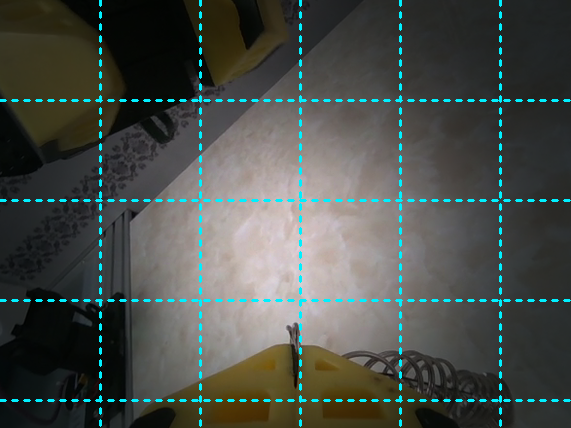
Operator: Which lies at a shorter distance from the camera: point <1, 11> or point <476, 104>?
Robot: point <1, 11>
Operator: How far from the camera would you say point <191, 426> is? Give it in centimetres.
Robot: 5.9 cm
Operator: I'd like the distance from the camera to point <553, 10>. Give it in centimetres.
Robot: 38.3 cm
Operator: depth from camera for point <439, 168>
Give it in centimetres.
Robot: 37.4 cm
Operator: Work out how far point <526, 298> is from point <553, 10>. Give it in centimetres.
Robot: 30.8 cm
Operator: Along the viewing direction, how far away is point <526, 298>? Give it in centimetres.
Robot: 27.0 cm
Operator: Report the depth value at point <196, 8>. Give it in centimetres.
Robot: 15.4 cm
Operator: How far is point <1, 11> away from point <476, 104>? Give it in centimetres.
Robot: 39.3 cm
